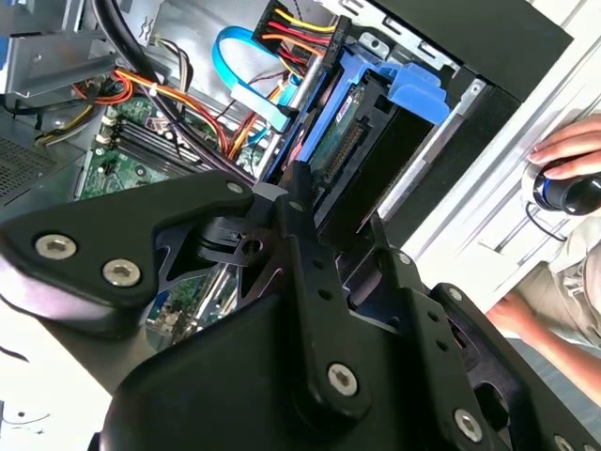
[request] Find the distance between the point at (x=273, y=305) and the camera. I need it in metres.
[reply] 0.083m
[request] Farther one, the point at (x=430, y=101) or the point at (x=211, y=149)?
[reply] the point at (x=211, y=149)
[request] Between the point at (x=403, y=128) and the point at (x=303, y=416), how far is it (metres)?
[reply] 0.095m
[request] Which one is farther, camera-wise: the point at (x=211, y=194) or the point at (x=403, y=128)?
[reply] the point at (x=403, y=128)
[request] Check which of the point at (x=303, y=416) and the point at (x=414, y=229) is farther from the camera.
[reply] the point at (x=414, y=229)
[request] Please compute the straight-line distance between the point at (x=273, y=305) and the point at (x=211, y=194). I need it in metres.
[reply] 0.039m
